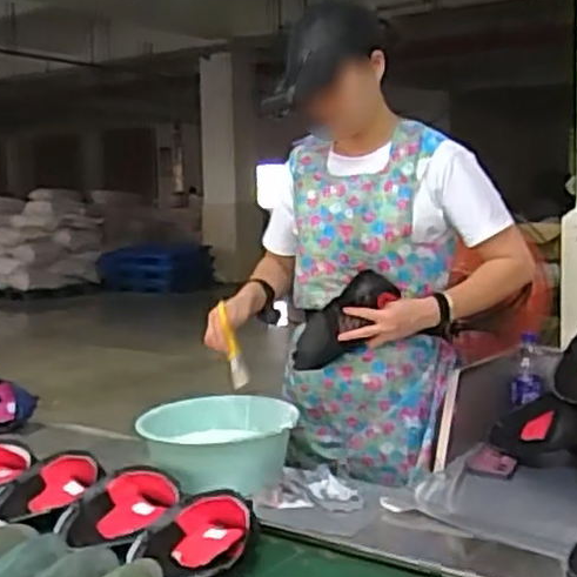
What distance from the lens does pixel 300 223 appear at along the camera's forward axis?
1.70m

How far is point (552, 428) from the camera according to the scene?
165.2 cm

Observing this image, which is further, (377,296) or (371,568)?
(377,296)

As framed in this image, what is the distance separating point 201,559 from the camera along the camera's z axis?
51.42 inches

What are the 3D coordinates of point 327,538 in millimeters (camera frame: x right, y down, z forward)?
(65, 417, 1357)

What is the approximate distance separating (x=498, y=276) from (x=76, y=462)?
91.6cm

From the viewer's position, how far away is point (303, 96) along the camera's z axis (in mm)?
1559

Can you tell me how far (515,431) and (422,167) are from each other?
0.60 meters

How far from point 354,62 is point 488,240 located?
16.89 inches

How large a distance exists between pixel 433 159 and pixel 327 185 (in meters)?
0.23

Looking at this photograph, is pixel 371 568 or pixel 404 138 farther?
pixel 404 138

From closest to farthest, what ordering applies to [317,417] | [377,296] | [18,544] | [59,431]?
[18,544] → [377,296] → [317,417] → [59,431]

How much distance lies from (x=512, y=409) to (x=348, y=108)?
75.5cm

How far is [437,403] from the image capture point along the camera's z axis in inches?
63.72

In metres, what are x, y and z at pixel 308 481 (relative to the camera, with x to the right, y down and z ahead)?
(0.039, 0.374, 1.581)

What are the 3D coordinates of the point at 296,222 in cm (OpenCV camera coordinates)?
(1.8, -13.9, 171.0)

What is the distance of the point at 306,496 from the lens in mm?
1508

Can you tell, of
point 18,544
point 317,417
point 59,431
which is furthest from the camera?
point 59,431

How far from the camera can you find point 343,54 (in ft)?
4.90

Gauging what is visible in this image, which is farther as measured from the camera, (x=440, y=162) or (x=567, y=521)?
(x=440, y=162)

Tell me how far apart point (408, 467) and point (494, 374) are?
0.35 metres

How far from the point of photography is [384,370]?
1.62 metres

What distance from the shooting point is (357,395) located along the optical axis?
1.62 metres
